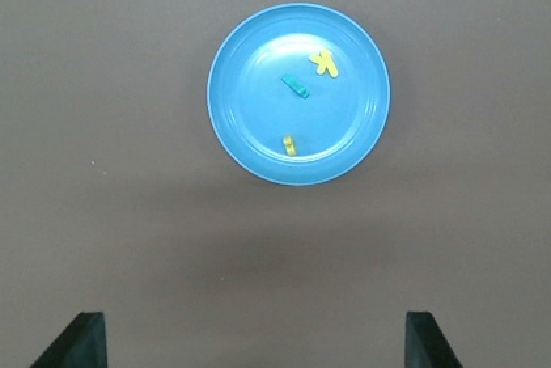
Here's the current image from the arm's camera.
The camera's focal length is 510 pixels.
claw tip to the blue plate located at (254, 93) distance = 41.4 centimetres.
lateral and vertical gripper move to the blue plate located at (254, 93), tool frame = Left by 2.9 centimetres, then up by 6.9 centimetres.
